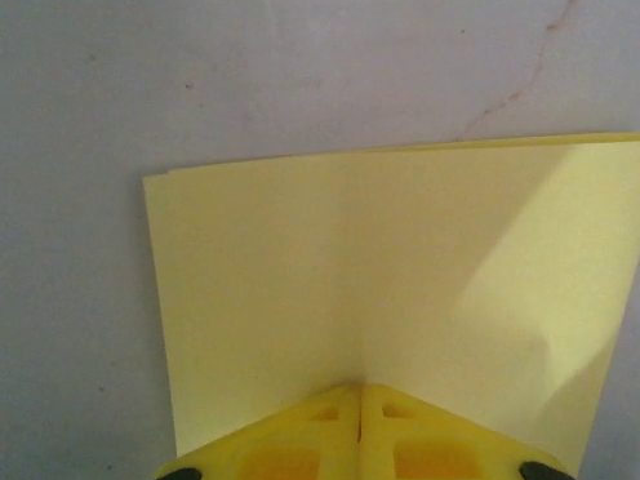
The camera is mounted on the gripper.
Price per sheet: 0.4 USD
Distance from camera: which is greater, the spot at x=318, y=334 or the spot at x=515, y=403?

Comparing how far the spot at x=318, y=334 and the spot at x=515, y=403 are from the camera, the farther is the spot at x=515, y=403.

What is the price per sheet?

0.4 USD

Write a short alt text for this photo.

Gripper over yellow paper on a pale surface

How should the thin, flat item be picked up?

Gently, by an edge, to avoid creasing it

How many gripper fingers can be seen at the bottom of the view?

Two

